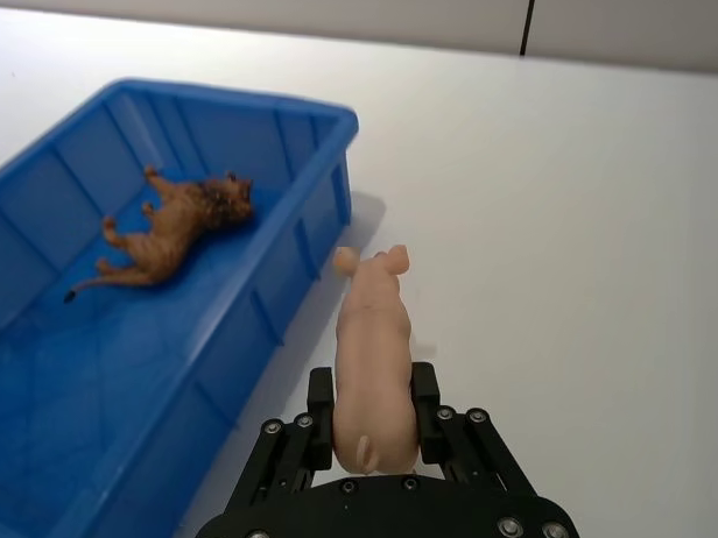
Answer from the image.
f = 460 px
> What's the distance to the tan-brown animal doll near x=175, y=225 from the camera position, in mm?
Roughly 270 mm from the viewpoint.
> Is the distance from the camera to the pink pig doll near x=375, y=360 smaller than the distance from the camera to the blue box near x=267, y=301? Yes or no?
yes
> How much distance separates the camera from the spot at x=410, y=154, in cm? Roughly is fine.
Its depth is about 34 cm.
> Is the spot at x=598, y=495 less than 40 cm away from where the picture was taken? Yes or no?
yes
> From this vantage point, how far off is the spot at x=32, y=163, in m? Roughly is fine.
The spot at x=32, y=163 sits about 0.26 m away.
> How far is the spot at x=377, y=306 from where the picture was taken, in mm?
Roughly 172 mm.
